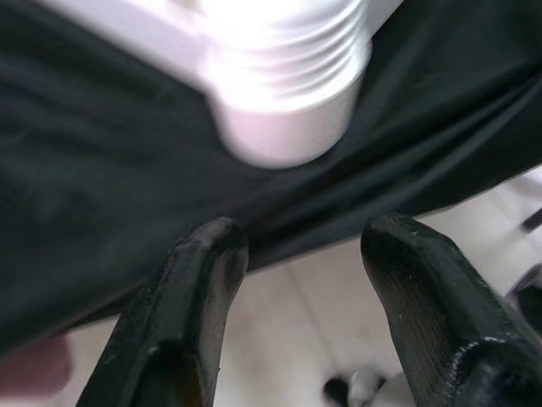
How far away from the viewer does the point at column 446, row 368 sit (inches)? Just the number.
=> 2.4
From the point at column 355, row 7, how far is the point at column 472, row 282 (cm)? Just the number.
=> 10.0
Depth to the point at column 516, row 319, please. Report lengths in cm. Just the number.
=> 6.0
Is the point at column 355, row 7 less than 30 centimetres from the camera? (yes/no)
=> Yes.
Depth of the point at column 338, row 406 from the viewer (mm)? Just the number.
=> 613
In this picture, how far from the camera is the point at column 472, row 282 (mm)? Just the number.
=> 65
